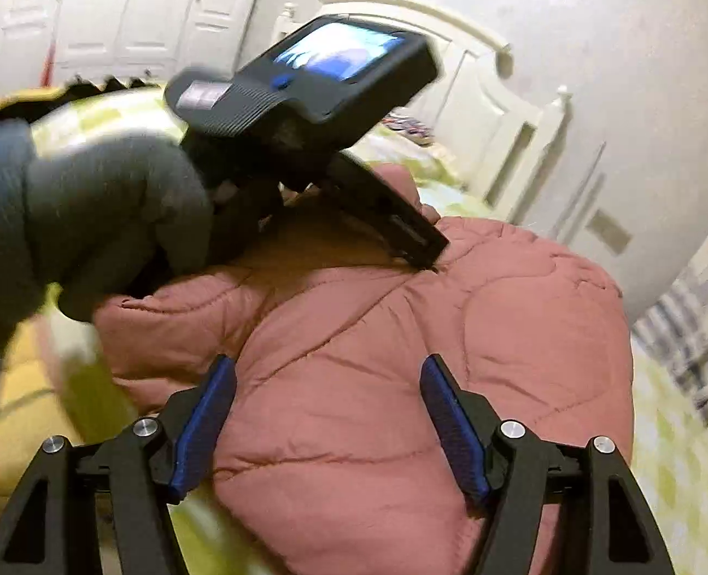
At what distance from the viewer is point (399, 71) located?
131 mm

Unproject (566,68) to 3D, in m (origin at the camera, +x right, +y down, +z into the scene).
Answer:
(0.807, -0.788, 0.867)

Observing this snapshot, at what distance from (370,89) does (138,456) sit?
0.497ft

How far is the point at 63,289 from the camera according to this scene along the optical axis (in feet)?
0.355

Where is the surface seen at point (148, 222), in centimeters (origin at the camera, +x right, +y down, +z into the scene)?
(-8.3, -2.7, 11.9)

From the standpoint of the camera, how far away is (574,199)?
3.363 feet

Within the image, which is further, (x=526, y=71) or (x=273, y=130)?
(x=526, y=71)

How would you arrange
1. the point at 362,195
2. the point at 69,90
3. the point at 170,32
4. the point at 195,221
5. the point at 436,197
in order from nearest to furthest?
the point at 195,221
the point at 362,195
the point at 436,197
the point at 69,90
the point at 170,32

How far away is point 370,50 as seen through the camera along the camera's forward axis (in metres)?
0.130

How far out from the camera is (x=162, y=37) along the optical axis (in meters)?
1.362

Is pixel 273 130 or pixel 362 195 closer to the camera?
pixel 273 130

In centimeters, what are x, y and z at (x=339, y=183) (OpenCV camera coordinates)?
(-0.6, -4.6, 14.7)

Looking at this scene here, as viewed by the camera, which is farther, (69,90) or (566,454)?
(69,90)

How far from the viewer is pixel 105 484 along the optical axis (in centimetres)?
5.7

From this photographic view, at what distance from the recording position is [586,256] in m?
1.053

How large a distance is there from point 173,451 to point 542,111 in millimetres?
1320

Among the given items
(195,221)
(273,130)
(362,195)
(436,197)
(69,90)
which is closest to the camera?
(273,130)

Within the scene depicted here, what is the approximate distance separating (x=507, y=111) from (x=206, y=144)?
4.115 ft

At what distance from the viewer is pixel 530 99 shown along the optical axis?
3.297 feet

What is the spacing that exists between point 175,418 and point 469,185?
1.335 meters

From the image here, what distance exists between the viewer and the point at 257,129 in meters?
0.100

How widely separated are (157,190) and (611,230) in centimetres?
134.6

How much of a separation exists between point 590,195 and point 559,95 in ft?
1.225
